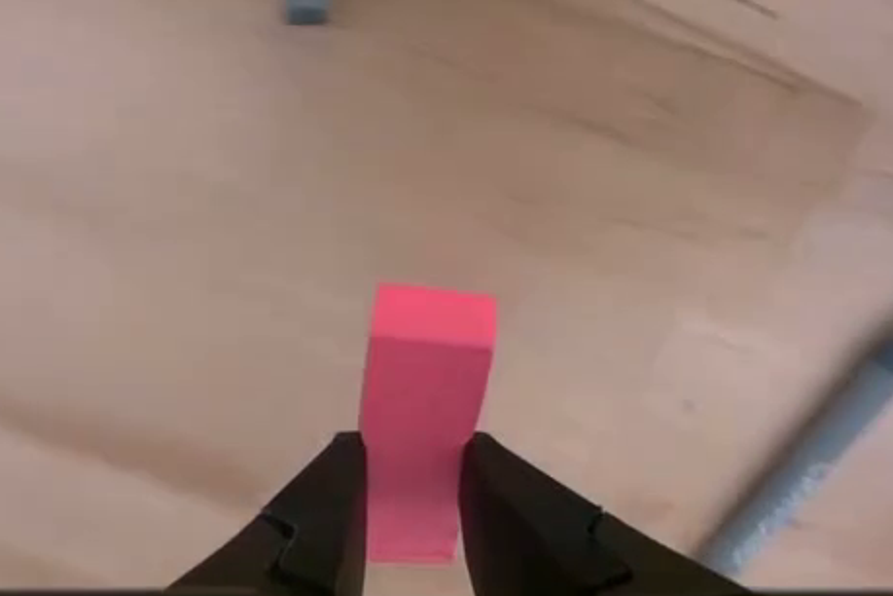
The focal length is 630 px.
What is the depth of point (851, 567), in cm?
15.5
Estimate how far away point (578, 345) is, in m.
0.140
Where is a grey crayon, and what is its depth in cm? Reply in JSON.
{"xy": [829, 447], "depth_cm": 14.0}
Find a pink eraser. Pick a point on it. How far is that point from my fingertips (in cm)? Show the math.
Where the fingertips would meet: pixel (418, 457), depth ≈ 10.9 cm
Pink eraser: pixel (423, 423), depth ≈ 10.2 cm
Forward = object depth - fingertip depth = 10.2 - 10.9 = -0.7 cm
Right of the fingertips ≈ 0.0 cm
Down from the fingertips ≈ -0.7 cm
Total distance = √(forward² + right² + down²) = √((-0.7)² + 0.0² + (-0.7)²) = 1.0 cm
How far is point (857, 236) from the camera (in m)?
0.123
